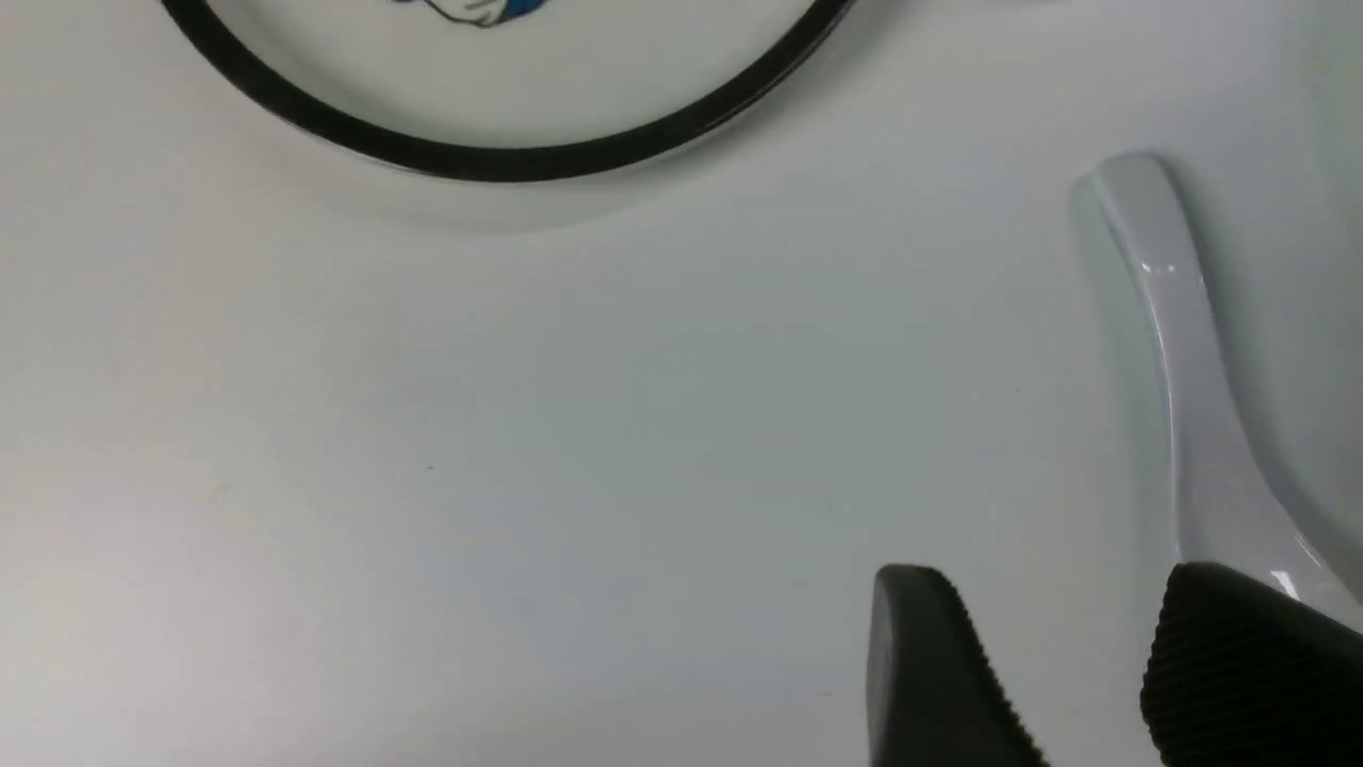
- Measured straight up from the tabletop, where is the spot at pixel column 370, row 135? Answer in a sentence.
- It's 2.3 centimetres up.
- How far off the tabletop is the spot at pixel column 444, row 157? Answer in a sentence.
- It's 2.3 centimetres up.
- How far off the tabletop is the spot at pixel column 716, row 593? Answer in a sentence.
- It's 0.0 centimetres up.
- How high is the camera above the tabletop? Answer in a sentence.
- The camera is at 23.0 centimetres.
